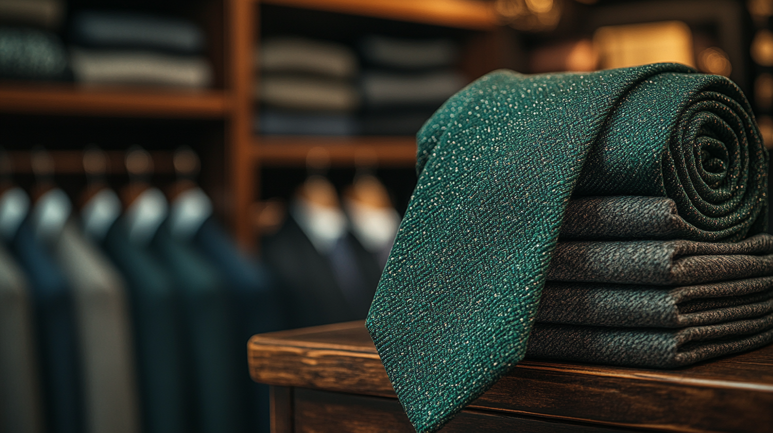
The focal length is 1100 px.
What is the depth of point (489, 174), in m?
1.356
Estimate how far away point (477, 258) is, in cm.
134.6
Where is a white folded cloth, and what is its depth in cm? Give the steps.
Location: (140, 68)
Endpoints: (70, 63), (211, 72)
Span in the image = sqrt((211 - 70)^2 + (72 - 63)^2) = 141 px
Real span: about 32.0 cm
Depth = focal length * real span / span in the image = 1100 * 32.0 / 141 = 249.6 cm
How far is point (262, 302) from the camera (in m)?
2.441
